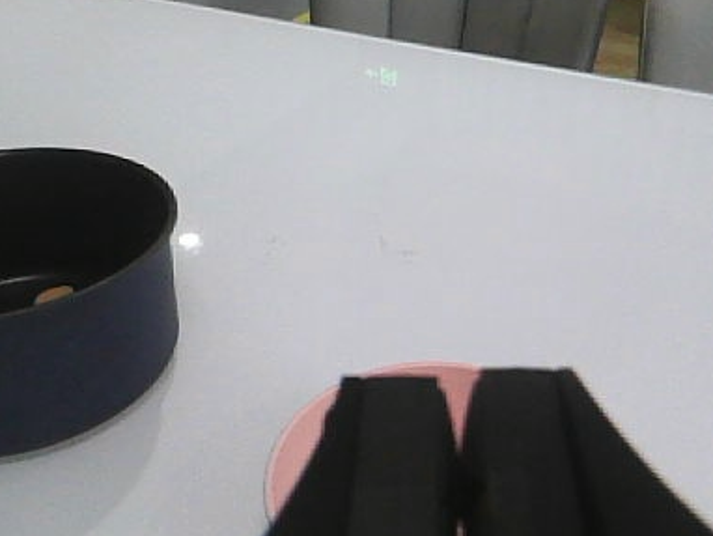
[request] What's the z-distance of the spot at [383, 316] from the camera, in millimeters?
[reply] approx. 555 mm
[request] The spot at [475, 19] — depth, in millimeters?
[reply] approx. 1248 mm
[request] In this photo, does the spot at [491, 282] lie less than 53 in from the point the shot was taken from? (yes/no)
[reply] yes
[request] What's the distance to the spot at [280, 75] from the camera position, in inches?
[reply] approx. 35.3 in
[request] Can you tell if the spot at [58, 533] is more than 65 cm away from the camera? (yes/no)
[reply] no
